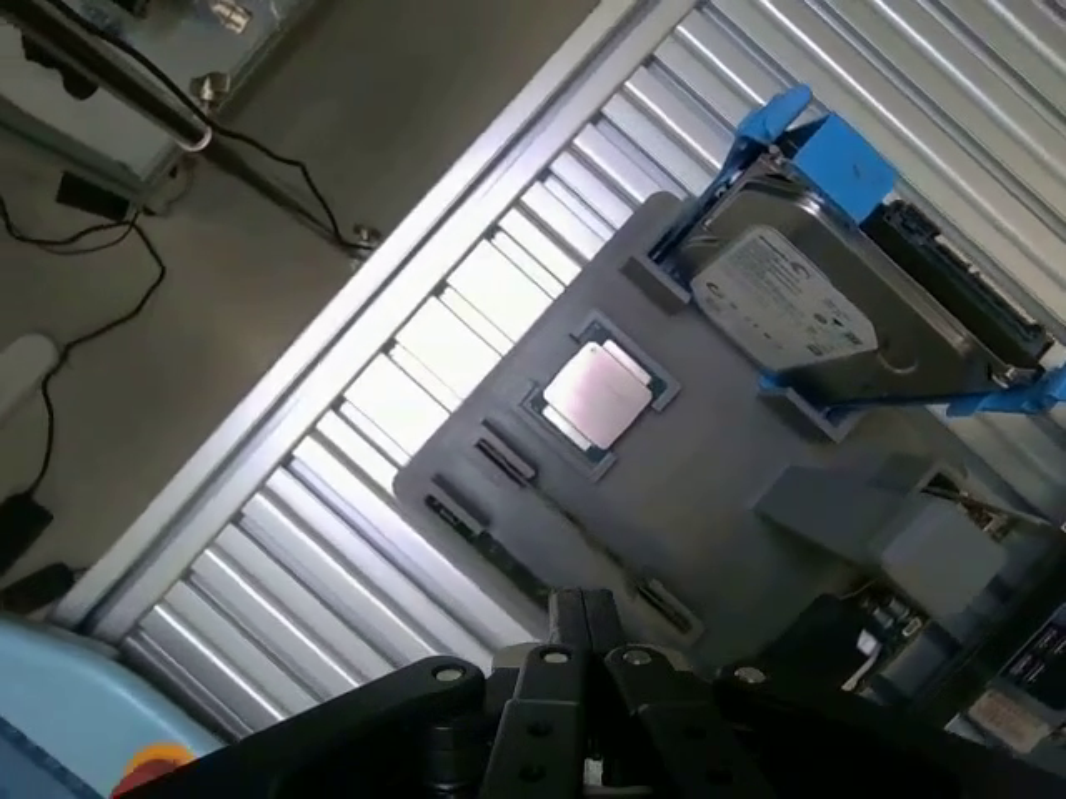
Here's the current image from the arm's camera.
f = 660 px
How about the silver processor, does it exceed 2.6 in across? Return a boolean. False
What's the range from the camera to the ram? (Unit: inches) About 13.1 in
